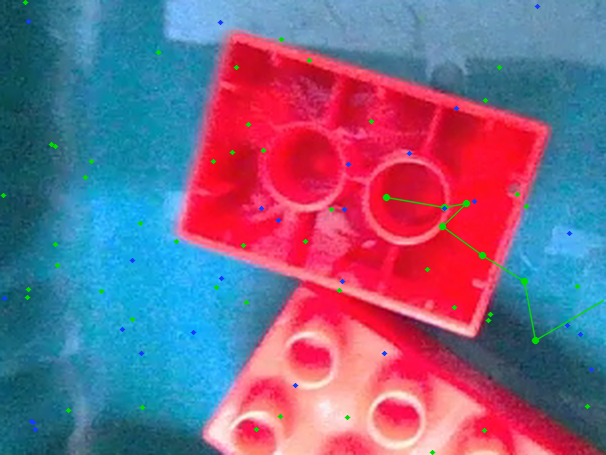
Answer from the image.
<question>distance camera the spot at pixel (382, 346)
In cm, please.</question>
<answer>11.8</answer>
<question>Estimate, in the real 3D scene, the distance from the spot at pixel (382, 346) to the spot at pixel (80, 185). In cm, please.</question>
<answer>6.3</answer>
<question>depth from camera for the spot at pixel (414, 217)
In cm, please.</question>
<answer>11.4</answer>
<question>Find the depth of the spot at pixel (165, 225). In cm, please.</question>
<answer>14.3</answer>
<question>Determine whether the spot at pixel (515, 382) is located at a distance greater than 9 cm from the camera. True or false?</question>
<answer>True</answer>
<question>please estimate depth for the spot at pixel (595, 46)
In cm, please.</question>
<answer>12.5</answer>
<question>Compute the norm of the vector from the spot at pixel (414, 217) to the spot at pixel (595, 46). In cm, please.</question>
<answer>4.2</answer>
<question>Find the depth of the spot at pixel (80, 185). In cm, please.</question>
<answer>14.3</answer>
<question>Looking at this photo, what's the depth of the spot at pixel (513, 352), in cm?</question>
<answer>13.3</answer>
